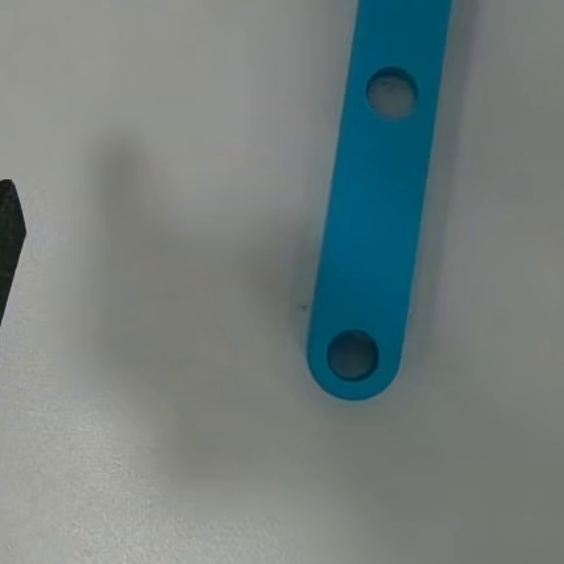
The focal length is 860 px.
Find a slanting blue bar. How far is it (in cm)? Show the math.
Position in the image: (365, 273)
Endpoints: (347, 91), (436, 104)
Size in the image = √((436 − 347)² + (104 − 91)²) = 90 px
True size ≈ 1.7 cm
Depth = focal length × true size / size in the image = 860 × 1.7 / 90 = 16.2 cm
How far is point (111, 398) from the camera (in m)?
0.168
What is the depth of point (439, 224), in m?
0.171
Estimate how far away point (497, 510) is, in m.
0.168
